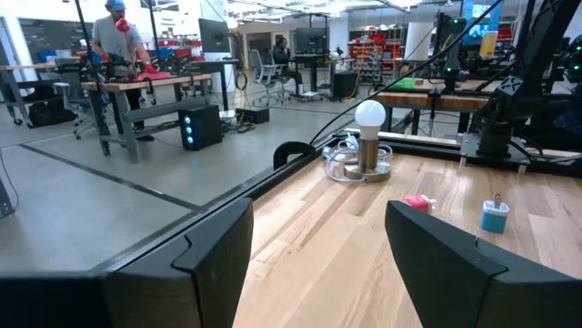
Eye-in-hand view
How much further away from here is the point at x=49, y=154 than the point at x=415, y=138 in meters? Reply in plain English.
The camera's distance to the point at x=49, y=154 is greater than its distance to the point at x=415, y=138 by 2.47 m.
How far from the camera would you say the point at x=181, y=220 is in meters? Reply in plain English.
Looking through the camera, the point at x=181, y=220 is about 1.88 m away.
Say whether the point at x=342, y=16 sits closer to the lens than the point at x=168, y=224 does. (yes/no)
No
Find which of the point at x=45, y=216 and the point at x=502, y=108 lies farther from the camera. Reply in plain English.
Ranking the point at x=45, y=216 and the point at x=502, y=108 by depth, the farther comes out as the point at x=45, y=216.
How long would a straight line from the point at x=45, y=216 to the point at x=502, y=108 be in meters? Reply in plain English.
In the real scene, the point at x=45, y=216 and the point at x=502, y=108 are separated by 2.57 m, point to point.
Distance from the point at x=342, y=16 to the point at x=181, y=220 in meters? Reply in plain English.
A string stretched from the point at x=181, y=220 to the point at x=342, y=16 would measure 4.08 m.
